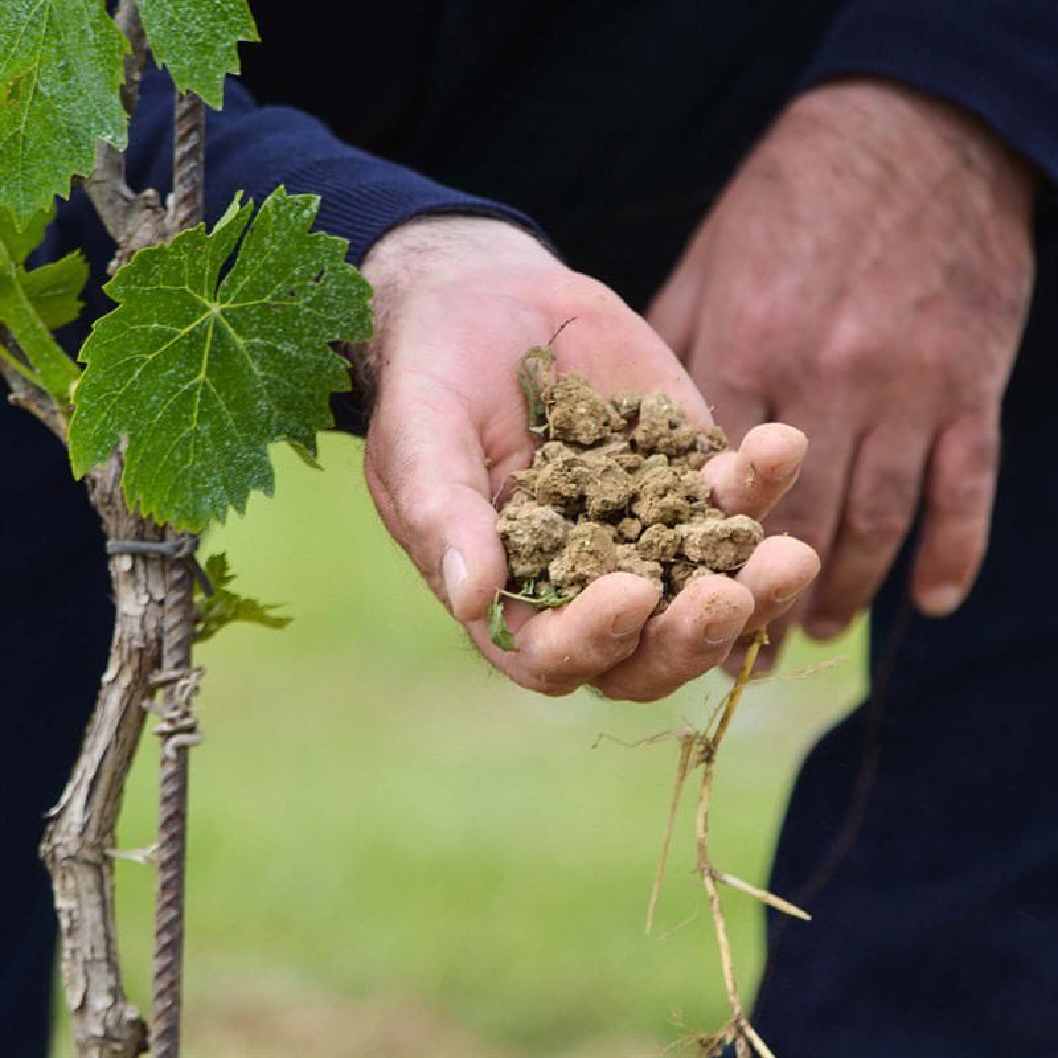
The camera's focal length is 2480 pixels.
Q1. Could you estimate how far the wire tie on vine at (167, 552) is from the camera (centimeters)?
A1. Maybe 68.2 cm.

